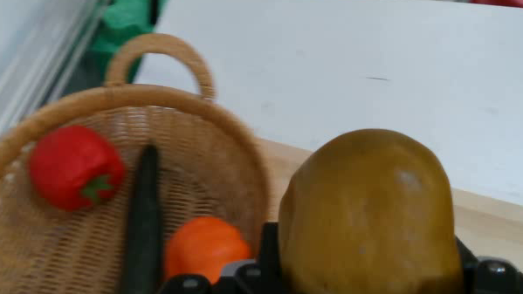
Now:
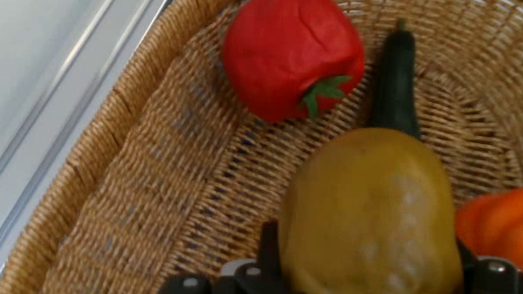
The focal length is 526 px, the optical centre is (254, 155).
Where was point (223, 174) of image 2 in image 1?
[40, 250]
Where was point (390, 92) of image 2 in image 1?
[142, 181]
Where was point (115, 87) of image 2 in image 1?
out of view
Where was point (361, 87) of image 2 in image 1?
[129, 181]
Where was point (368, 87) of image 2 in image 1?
[133, 181]
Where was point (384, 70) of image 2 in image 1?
[140, 169]
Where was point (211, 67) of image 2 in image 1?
[24, 182]
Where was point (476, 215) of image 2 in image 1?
[174, 237]
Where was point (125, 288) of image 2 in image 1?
out of view
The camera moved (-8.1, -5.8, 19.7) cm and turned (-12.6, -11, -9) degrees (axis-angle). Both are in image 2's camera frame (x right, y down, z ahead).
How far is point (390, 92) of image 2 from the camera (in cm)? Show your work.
Match in image 1: (142, 181)
Lens distortion: small
Corrected for the turn = (142, 181) rotated by (12.6, 11, 9) degrees = (250, 55)
Parallax in x = 250 - 390 = -140 px
Pixels from centre = 250 - 254 = -4 px
Depth = (focal length · move right - pixels from centre · move ahead) / parallax = (526 · (-8.1) - (-4) · 19.7) / (-140) = (-4260.6 - (-78.8)) / (-140) = -4181.8 / (-140) = 29.9 cm
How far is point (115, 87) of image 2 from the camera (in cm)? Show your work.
Match in image 1: out of view, so can't triangulate
Depth by eye ≈ 26.4 cm
